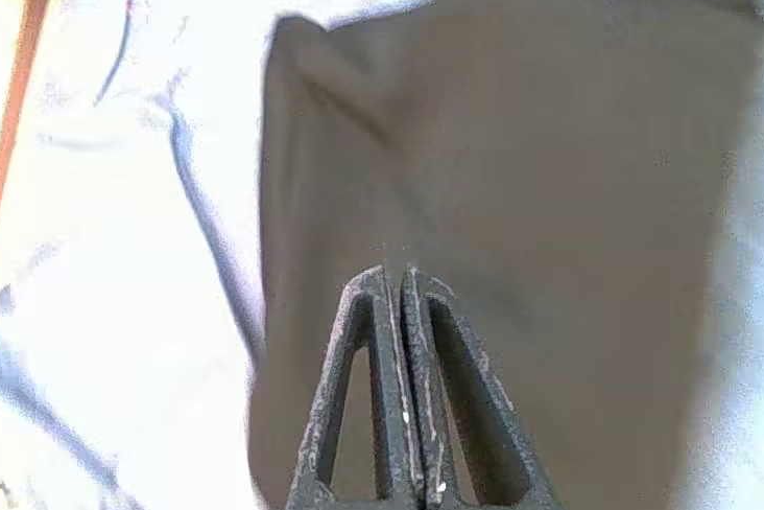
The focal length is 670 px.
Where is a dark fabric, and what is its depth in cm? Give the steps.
Position in the image: (500, 125)
Edge pixels: (260, 199), (705, 285)
Apparent size = √((705 - 260)² + (285 - 199)²) = 453 px
Physical size ≈ 26.8 cm
Distance from the camera = focal length · physical size / apparent size = 670 · 26.8 / 453 = 39.6 cm
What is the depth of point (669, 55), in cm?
35.9
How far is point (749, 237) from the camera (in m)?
0.347
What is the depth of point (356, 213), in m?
0.419
